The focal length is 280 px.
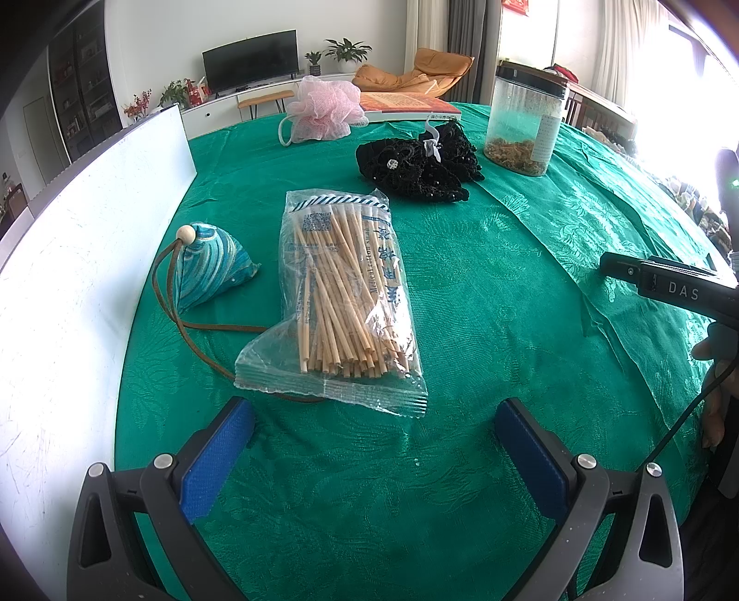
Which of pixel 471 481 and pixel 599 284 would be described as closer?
pixel 471 481

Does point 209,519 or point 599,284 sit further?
point 599,284

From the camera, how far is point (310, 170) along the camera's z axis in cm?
24.7

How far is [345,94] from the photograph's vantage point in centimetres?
26.8

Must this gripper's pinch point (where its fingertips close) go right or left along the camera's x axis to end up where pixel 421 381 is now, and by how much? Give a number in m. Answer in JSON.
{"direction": "right", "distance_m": 0.020}

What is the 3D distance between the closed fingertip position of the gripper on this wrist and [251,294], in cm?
8.7

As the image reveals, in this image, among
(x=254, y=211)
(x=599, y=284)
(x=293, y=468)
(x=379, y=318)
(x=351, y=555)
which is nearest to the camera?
(x=351, y=555)

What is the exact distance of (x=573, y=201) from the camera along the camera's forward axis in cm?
23.1

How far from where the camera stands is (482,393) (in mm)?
118

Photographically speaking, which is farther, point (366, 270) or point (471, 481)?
point (366, 270)

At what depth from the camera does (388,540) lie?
82 mm

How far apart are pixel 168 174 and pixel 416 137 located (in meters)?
0.289

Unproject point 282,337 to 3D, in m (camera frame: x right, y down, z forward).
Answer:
(-0.037, 0.008, 0.113)

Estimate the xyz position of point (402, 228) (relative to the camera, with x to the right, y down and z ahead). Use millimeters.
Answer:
(20, -61, 187)

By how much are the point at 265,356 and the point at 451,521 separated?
9.7 cm

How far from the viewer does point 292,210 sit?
0.522 feet

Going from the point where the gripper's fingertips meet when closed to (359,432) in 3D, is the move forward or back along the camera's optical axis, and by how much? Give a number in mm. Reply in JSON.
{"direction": "back", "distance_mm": 22}

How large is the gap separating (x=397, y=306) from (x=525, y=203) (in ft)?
0.620

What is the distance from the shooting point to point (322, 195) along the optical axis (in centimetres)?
16.4

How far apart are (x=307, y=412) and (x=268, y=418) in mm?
17

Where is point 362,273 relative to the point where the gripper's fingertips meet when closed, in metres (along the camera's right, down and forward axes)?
(-0.005, -0.055, 0.001)

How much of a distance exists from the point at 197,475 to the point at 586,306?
0.215 m

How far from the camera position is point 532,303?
14.9 cm

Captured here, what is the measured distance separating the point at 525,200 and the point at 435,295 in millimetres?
160

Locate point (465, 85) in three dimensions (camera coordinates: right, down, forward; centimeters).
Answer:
(84.3, -212.9, 186.0)

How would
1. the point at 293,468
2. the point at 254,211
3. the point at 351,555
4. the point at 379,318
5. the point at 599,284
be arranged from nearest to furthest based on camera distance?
the point at 351,555 < the point at 293,468 < the point at 379,318 < the point at 599,284 < the point at 254,211

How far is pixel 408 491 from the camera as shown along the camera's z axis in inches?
3.70
